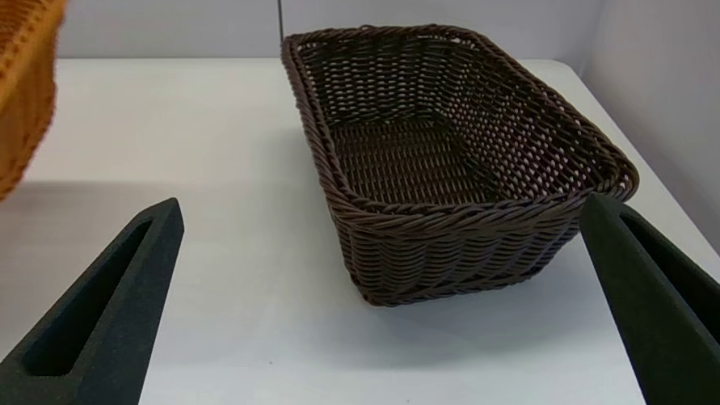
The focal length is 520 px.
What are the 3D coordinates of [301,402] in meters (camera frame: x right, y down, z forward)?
(-0.033, 0.111, 0.281)

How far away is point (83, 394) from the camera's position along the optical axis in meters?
0.07

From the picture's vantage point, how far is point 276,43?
0.68 m

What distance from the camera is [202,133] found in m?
0.54

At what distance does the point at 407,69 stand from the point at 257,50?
25.1 cm

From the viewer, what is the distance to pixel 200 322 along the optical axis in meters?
0.33

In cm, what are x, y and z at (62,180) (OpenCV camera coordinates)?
(-27.1, -2.0, 46.1)

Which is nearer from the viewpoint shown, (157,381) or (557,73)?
(157,381)

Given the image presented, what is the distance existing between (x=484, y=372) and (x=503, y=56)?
0.891 feet

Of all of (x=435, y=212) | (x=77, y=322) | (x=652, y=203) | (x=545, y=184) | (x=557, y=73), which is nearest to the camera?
(x=77, y=322)

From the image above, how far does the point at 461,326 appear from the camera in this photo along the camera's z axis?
12.95 inches

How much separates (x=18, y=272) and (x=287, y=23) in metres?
0.43

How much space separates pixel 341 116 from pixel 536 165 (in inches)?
7.89

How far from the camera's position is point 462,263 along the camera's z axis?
0.32 meters

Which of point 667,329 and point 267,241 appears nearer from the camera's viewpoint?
point 667,329

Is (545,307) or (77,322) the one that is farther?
(545,307)

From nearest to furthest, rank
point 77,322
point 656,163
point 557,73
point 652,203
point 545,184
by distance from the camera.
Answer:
point 77,322 → point 545,184 → point 652,203 → point 656,163 → point 557,73

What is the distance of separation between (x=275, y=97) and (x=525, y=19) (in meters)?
0.32

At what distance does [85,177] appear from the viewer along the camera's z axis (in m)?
0.47

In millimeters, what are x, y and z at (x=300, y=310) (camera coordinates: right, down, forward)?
(-39, 71, 336)

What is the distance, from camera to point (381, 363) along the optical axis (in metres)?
0.30

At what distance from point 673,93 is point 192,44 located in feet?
1.79

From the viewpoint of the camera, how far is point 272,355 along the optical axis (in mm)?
307
